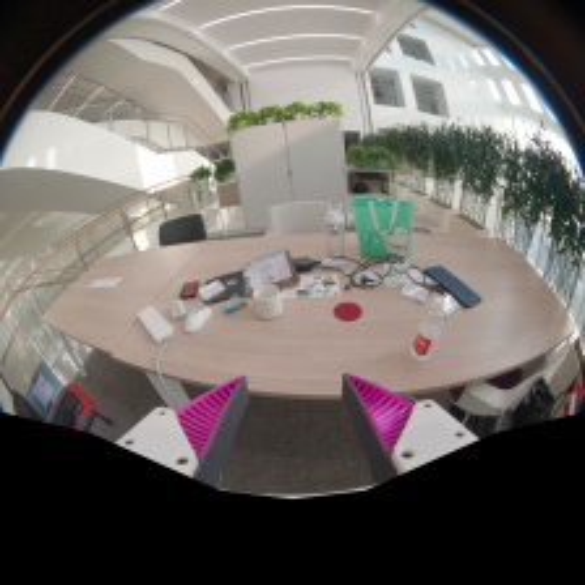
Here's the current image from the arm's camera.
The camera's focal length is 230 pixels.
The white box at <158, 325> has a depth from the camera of 669 mm.
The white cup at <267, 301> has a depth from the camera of 654 mm.
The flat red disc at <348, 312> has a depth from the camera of 685 mm.
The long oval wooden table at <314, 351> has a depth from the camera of 572 mm.
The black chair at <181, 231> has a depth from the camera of 1671 mm.
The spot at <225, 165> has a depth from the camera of 2875 mm.
